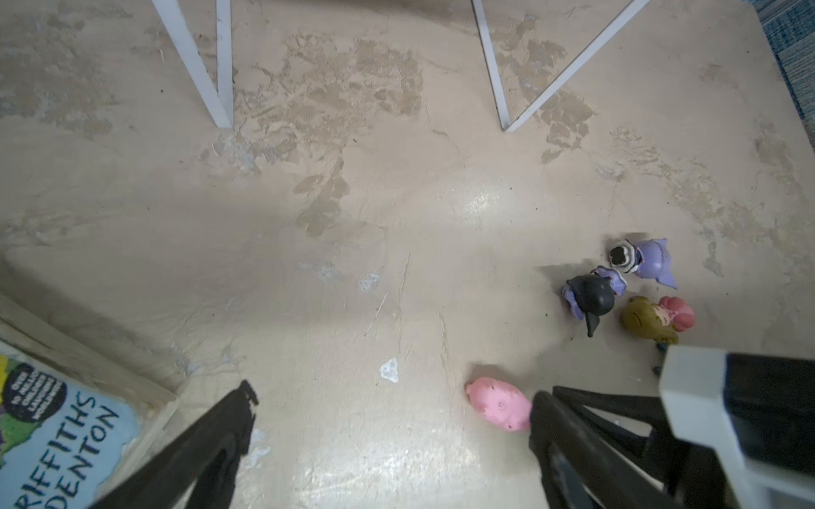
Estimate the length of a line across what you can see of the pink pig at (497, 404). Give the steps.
Real size ≈ 3.2 cm
Edges: (489, 422), (508, 384)
Size in the image = √((508 − 489)² + (422 − 384)²) = 42 px
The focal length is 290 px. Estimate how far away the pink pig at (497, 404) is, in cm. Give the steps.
Depth = focal length × real size ÷ size in the image = 290 × 3.2 ÷ 42 = 22.1 cm
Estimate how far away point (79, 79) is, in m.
0.23
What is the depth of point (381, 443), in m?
0.22
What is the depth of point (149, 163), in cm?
22.8
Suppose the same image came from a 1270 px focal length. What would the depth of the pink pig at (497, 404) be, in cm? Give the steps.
Depth = focal length × real size ÷ size in the image = 1270 × 3.2 ÷ 42 = 96.8 cm
